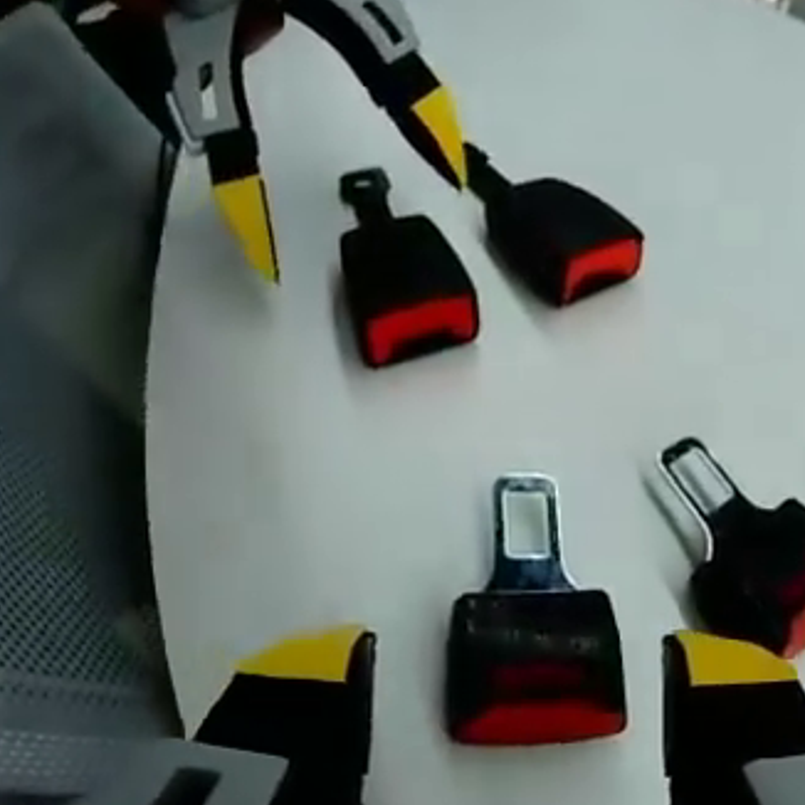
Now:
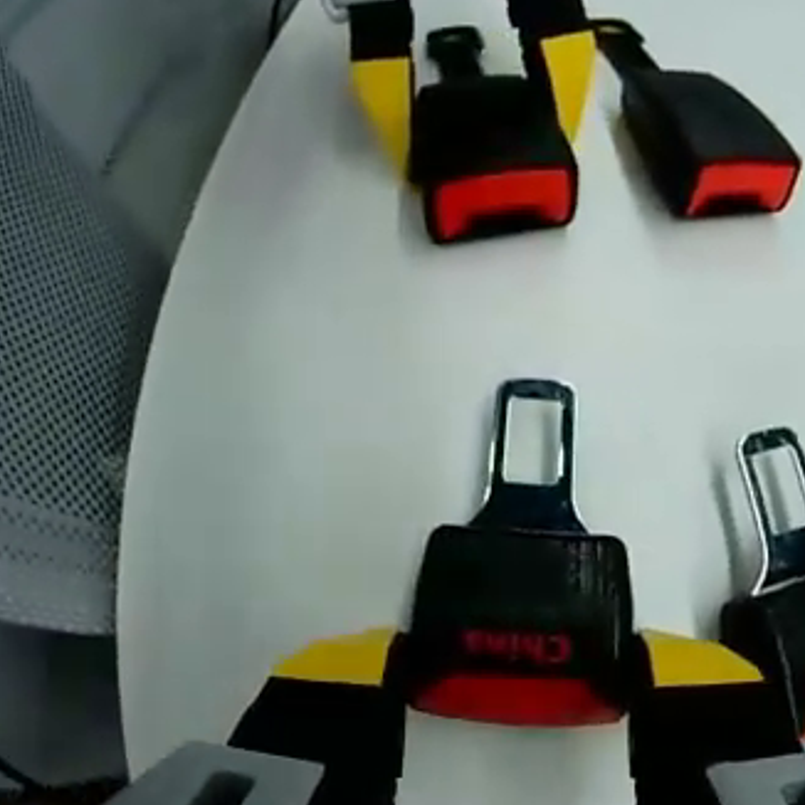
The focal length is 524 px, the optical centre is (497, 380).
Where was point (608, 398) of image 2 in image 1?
[547, 458]
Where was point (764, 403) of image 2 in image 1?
[666, 426]
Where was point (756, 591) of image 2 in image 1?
[710, 557]
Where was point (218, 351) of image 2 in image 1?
[209, 501]
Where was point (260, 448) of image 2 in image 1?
[276, 573]
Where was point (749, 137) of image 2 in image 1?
[598, 225]
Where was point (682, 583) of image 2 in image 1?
[657, 575]
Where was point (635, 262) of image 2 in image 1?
[534, 350]
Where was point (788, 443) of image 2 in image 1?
[695, 447]
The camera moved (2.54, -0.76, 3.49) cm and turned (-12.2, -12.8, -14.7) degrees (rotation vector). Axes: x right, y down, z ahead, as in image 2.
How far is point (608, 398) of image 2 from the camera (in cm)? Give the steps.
Same point in image 1: (547, 458)
Lens distortion: small
With the camera's turn undone = (547, 458) rotated by (12.2, 12.8, 14.7) degrees = (659, 373)
Shift in x = 659 - 608 = 51 px
Pixels from centre = 659 - 497 = 162 px
Depth = (focal length × move right - pixels from centre × move ahead) / shift = (524 × 2.54 - 162 × 3.49) / 51 = (1330.96 - 565.38) / 51 = 765.58 / 51 = 15.0 cm
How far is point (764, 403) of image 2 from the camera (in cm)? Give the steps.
Same point in image 1: (666, 426)
Lens distortion: too large to triangulate
Estimated depth ≈ 15.3 cm
